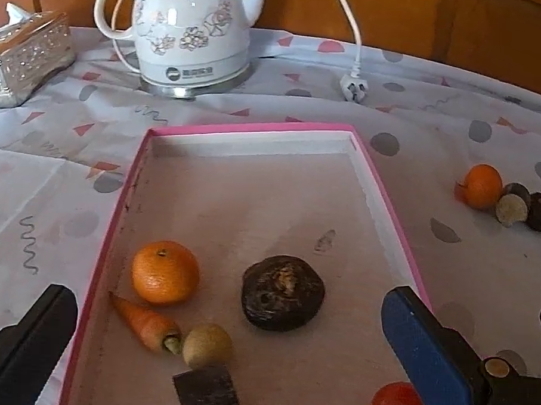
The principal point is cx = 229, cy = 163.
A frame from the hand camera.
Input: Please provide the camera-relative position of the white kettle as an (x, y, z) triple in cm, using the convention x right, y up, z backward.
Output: -3.9, 17.9, -37.8
